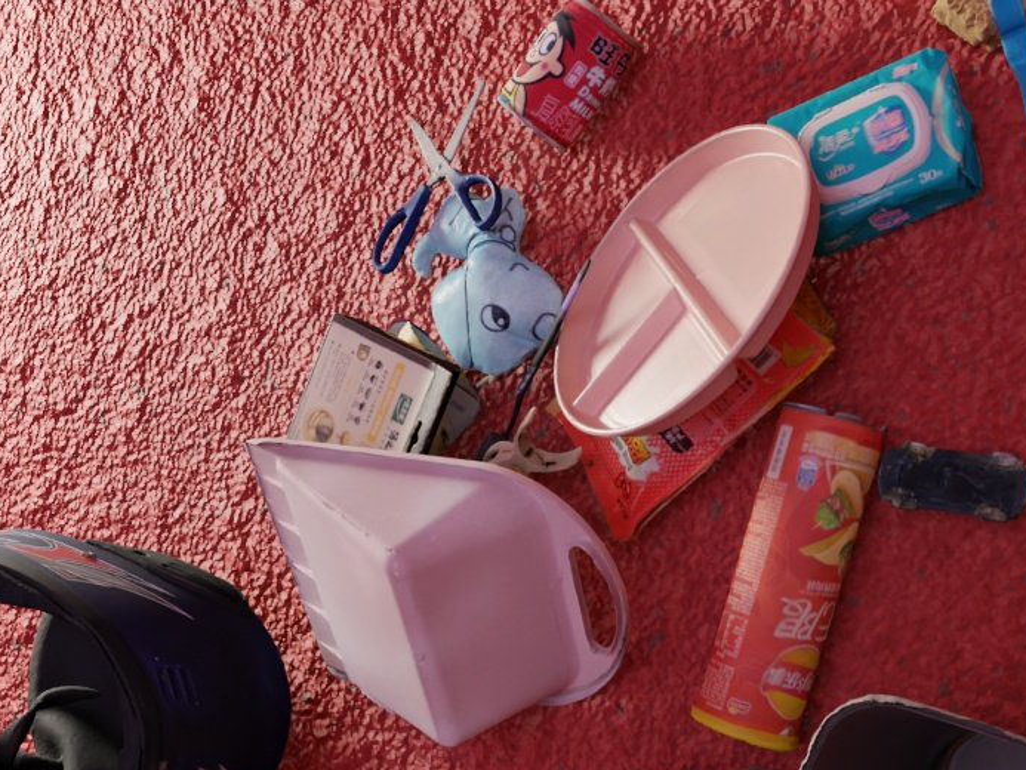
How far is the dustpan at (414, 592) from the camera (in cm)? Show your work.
Edges: (299, 592), (626, 592)
Real size ≈ 23.7 cm
Apparent size = 626 - 299 = 327 px
Focal length ≈ 1360 px
Depth = focal length * real size / apparent size = 1360 * 23.7 / 327 = 98.6 cm
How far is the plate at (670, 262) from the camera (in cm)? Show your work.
Edges: (790, 134), (589, 434)
Real size ≈ 23.7 cm
Apparent size = sqrt((790 - 589)^2 + (434 - 134)^2) = 361 px
Depth = focal length * real size / apparent size = 1360 * 23.7 / 361 = 89.3 cm
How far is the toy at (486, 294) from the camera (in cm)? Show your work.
Edges: (446, 195), (523, 362)
Real size ≈ 14.0 cm
Apparent size = sqrt((523 - 446)^2 + (362 - 195)^2) = 184 px
Depth = focal length * real size / apparent size = 1360 * 14.0 / 184 = 103.5 cm
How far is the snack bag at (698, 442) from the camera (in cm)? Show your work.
Edges: (581, 464), (834, 330)
Real size ≈ 19.6 cm
Apparent size = sqrt((834 - 581)^2 + (464 - 330)^2) = 286 px
Depth = focal length * real size / apparent size = 1360 * 19.6 / 286 = 93.2 cm
